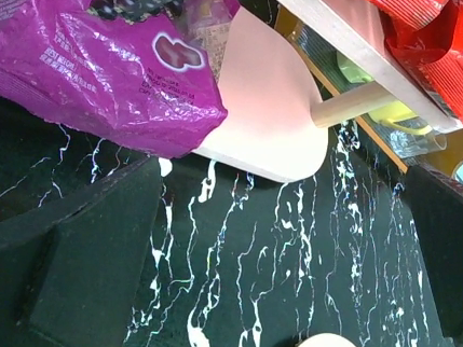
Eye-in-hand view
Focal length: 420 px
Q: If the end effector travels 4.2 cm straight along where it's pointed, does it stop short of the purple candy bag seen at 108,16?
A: Yes
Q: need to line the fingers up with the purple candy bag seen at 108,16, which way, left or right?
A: left
